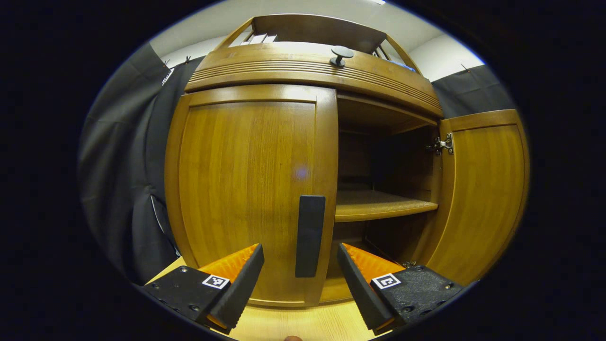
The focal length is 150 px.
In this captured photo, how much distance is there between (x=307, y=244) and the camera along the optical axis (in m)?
0.17

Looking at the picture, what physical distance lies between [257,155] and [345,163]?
1.385ft

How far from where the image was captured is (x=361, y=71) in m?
0.20

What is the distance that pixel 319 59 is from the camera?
0.632 ft

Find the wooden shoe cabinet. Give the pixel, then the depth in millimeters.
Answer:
(293, 71), 190 millimeters

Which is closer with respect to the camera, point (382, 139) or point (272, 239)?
point (272, 239)

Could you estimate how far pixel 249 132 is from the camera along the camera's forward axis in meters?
0.19

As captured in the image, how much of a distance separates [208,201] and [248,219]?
0.07 metres

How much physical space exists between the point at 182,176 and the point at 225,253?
154 millimetres

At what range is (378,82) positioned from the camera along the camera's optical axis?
0.20m

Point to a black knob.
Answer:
[342, 53]

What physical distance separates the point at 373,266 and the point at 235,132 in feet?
0.76

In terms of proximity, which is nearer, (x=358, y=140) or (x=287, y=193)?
(x=287, y=193)

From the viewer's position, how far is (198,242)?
0.18m

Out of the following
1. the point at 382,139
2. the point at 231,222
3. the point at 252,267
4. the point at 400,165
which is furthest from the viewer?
the point at 382,139

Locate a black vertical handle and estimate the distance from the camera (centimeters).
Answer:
(310, 236), 17.0 centimeters

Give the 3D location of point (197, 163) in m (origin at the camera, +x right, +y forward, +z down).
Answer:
(-0.152, 0.182, -0.017)

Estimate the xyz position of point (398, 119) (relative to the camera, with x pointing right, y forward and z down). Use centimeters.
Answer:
(21.2, 26.4, -13.5)

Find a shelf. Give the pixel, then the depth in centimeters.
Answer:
(378, 206), 27.3 centimeters

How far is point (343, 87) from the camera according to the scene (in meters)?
0.20

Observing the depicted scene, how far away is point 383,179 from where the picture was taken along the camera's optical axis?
493 mm
